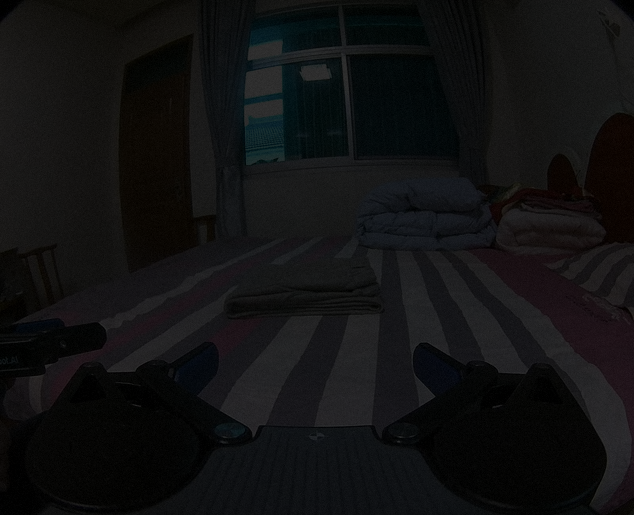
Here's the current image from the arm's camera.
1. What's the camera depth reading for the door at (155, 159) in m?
1.97 meters.
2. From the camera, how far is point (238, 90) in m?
1.73 meters.
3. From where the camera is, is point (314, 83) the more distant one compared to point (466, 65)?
Yes.
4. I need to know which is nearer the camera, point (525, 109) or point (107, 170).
Point (525, 109).
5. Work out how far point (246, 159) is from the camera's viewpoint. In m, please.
2.01 meters.
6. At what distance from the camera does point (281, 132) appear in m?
1.93 meters.
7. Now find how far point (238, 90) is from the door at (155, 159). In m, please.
0.87 meters.
